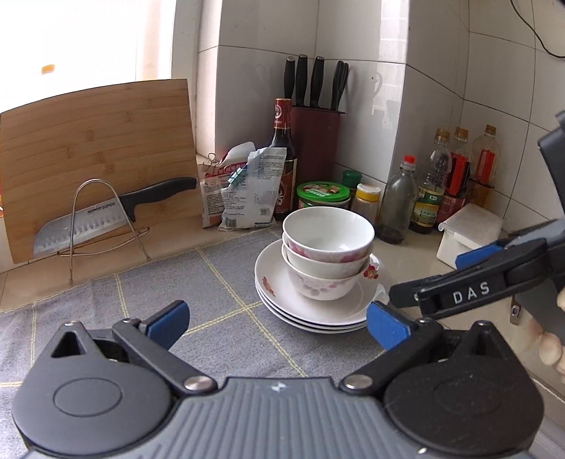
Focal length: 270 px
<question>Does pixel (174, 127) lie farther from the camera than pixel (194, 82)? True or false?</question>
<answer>false</answer>
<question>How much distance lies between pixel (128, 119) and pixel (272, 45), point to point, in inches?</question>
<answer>13.6</answer>
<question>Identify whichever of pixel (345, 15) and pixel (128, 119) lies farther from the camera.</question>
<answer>pixel (345, 15)</answer>
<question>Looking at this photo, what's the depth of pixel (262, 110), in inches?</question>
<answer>21.6</answer>
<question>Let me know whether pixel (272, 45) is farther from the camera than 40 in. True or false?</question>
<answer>false</answer>
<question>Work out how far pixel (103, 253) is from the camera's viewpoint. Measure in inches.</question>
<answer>15.1</answer>
